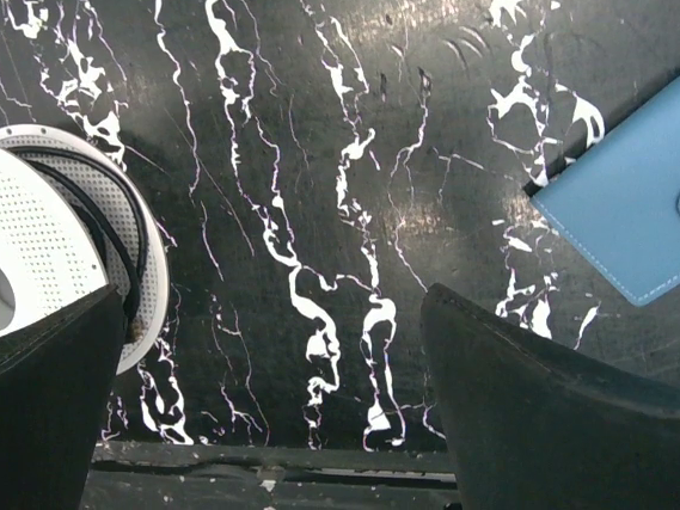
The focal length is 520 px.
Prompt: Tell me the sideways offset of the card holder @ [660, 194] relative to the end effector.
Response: Right 17.8 cm.

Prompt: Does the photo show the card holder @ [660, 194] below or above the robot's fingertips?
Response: Above.

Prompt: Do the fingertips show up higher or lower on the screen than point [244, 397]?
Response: Higher.

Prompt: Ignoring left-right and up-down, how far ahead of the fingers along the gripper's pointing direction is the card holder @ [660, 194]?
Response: 7.9 cm.

